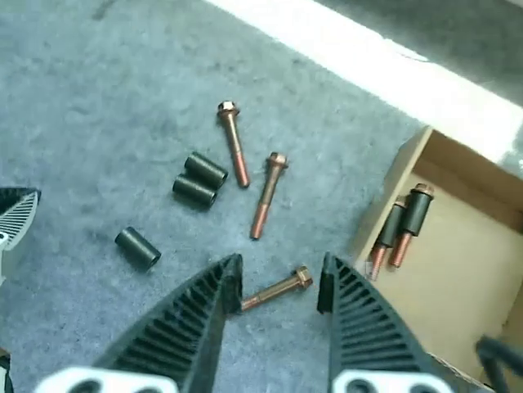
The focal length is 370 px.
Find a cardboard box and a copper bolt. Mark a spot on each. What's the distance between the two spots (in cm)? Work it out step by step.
Cardboard box: at (456, 291), depth ≈ 31.7 cm
Copper bolt: at (227, 110), depth ≈ 31.9 cm
Gap across the image ≈ 25.1 cm
Depth gap = 31.9 − 31.7 = 0.2 cm
Straight-line distance = √(gap across the image² + depth gap²) = √(25.1² + 0.2²) = 25.1 cm
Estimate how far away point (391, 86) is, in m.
0.353
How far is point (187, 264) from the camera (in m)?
0.306
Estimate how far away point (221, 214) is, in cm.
31.6
